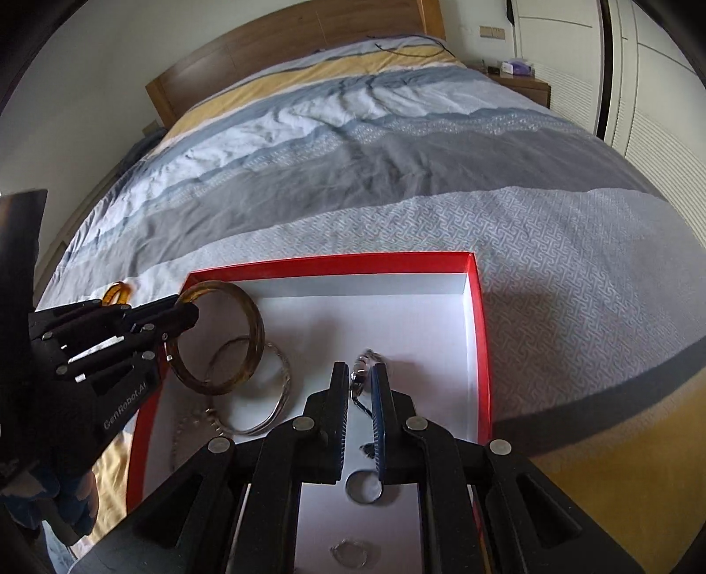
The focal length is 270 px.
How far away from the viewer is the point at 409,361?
5.86 inches

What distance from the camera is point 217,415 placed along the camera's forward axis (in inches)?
6.08

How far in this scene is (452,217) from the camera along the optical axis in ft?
0.64

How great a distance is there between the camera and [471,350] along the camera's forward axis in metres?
0.14

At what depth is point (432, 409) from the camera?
0.430 feet

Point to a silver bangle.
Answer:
[283, 389]

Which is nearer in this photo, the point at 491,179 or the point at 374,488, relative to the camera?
the point at 374,488

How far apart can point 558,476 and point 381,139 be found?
37.4 cm

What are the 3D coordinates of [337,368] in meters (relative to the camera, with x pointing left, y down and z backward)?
(0.009, 0.028, -0.111)

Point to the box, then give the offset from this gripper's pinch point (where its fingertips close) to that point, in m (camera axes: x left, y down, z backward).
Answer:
(336, 265), offset (0.015, -0.057, -0.029)

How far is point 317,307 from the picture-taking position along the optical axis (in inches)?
7.12

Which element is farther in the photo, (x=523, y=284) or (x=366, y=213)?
(x=366, y=213)

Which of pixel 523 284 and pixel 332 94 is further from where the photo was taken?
pixel 332 94

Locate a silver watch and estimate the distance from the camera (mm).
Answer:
(363,361), 151 mm

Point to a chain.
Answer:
(177, 440)

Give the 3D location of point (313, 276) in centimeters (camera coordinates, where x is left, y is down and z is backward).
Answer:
(2.9, -1.5, -16.8)

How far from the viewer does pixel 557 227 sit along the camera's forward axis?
0.548 feet

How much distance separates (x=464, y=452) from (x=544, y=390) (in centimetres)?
8.7

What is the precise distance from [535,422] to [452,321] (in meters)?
0.08

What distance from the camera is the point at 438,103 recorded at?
1.307 ft

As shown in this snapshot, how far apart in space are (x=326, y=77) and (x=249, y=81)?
16.20 inches
